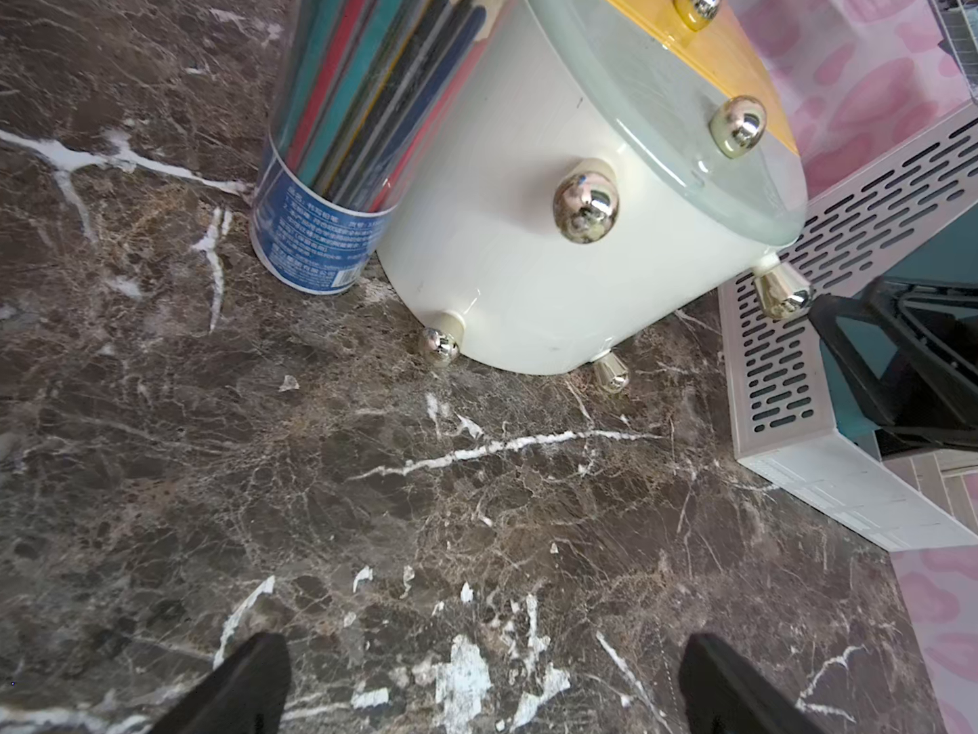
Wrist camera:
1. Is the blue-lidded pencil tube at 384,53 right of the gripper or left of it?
Left
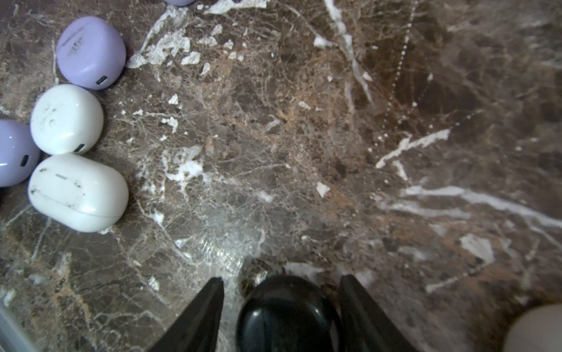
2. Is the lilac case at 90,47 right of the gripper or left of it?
Left
